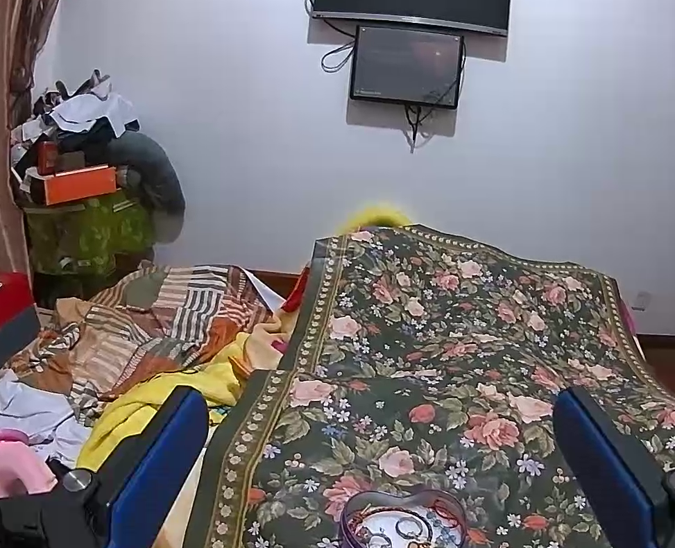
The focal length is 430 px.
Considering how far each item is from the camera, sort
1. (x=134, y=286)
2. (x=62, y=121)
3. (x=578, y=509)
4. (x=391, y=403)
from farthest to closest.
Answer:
(x=62, y=121), (x=134, y=286), (x=391, y=403), (x=578, y=509)

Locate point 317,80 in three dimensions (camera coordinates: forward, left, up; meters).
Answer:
(1.541, 0.091, 0.752)

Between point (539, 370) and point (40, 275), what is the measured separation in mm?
1815

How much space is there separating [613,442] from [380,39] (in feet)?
5.19

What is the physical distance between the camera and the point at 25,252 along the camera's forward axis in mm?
1406

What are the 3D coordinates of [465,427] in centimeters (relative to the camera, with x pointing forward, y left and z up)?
(41.3, -13.2, -16.2)

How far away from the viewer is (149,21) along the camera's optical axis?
1.51m

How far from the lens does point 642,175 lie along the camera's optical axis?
1.46 m

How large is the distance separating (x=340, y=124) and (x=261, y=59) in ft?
1.41

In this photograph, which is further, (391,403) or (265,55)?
(265,55)

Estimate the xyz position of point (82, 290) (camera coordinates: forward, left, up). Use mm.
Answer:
(1493, 1027, -68)

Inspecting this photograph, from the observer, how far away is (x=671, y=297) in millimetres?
1633

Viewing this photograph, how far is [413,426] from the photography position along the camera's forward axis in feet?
1.40

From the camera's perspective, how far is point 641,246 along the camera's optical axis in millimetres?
1574

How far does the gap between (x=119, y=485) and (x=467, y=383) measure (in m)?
0.47

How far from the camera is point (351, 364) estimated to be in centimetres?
66.0

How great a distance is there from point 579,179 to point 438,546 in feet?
5.45

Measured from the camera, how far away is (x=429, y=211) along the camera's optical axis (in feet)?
5.48

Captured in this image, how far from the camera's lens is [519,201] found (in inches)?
62.81

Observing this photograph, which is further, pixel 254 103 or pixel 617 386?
pixel 254 103

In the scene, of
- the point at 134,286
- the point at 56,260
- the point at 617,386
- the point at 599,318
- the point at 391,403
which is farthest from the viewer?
the point at 56,260

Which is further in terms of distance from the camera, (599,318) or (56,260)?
(56,260)

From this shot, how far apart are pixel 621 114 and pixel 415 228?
118.7cm
